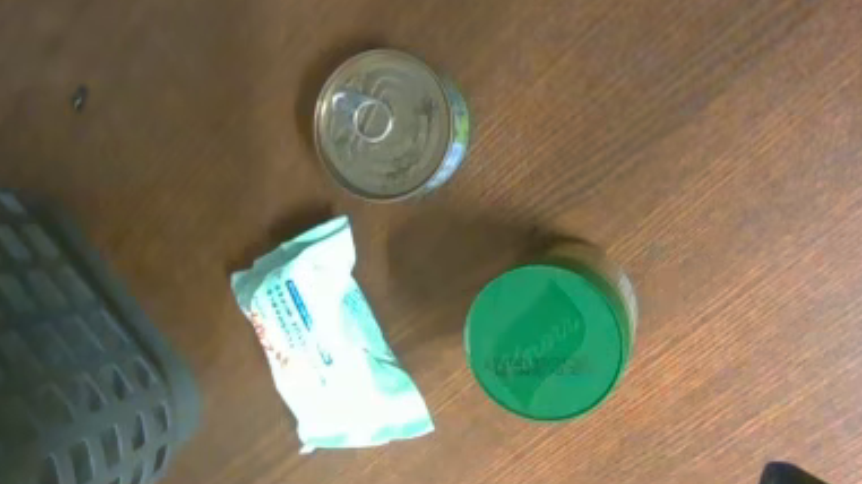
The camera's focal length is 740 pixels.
**What distance separates the green-lidded jar at (553,313) from the camera?
A. 78 mm
B. 152 mm
C. 296 mm
D. 579 mm**
C. 296 mm

**From this vantage point, how far off is the tin can at (392,111)?
A. 367 mm
B. 637 mm
C. 1106 mm**
A. 367 mm

**With the gripper opened to 140 mm, will the tin can at (392,111) fit between the fingers?
A. Yes
B. No**
A. Yes

**I want to know how far the tin can at (392,111) is from the pale green packet at (340,381).
A. 141 mm
B. 76 mm
C. 262 mm**
A. 141 mm

